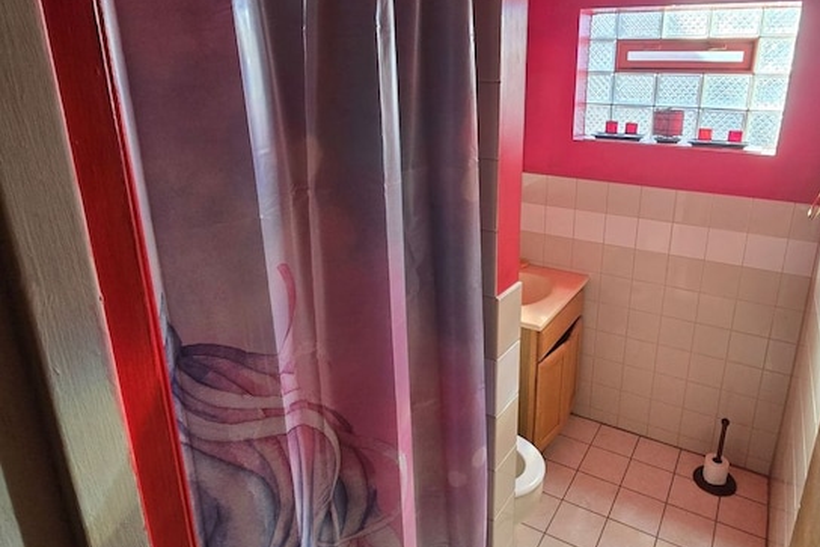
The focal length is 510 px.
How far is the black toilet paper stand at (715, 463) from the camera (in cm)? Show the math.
Endpoints: (721, 418), (730, 496)
Actual size ~ 34.3 cm
Apparent size = sqrt((730 - 721)**2 + (496 - 418)**2) = 79 px
Depth = focal length * actual size / apparent size = 510 * 34.3 / 79 = 221.4 cm
